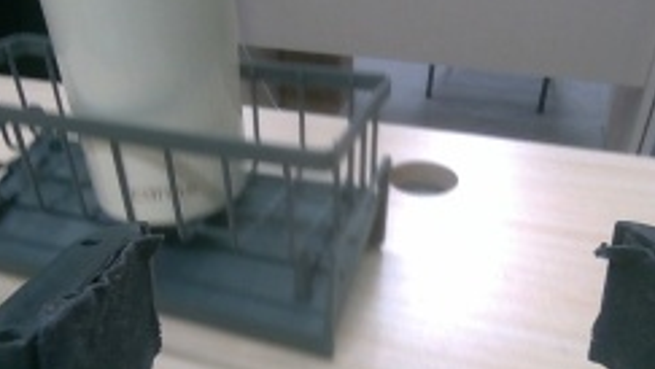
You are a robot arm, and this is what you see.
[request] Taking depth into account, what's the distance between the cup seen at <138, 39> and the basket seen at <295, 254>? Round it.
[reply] 5 in
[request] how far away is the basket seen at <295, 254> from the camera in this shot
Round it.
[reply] 11 in
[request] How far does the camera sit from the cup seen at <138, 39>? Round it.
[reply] 9 in
